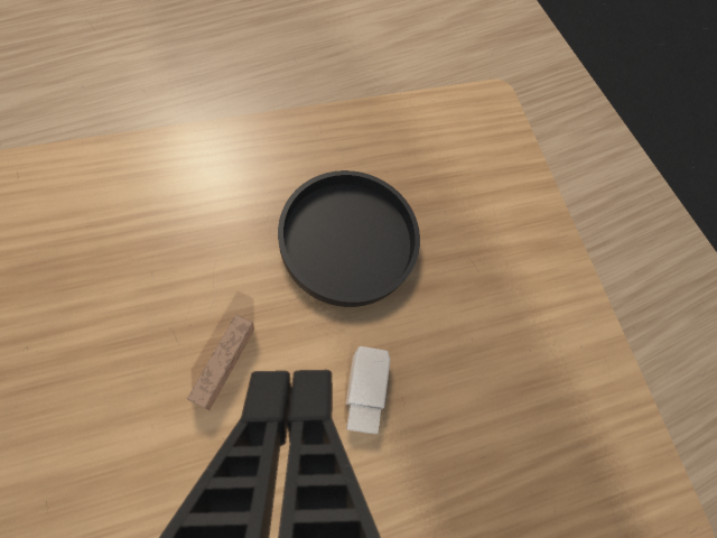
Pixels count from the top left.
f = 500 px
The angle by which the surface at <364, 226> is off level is 0°.
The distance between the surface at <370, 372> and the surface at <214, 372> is 0.108 meters.
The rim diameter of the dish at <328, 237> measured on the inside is 0.105 meters.
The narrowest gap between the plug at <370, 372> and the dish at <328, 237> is 0.033 meters.
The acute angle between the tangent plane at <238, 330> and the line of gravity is 90°.
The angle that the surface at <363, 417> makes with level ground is 0°.
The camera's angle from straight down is 22°.
